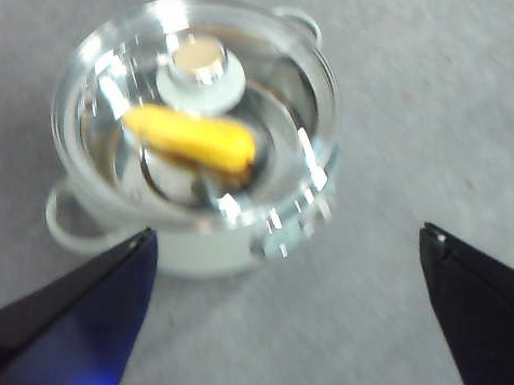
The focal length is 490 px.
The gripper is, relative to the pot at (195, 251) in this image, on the right.
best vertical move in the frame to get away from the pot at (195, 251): up
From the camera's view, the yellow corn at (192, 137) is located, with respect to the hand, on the left.
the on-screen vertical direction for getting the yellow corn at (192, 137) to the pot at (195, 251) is down
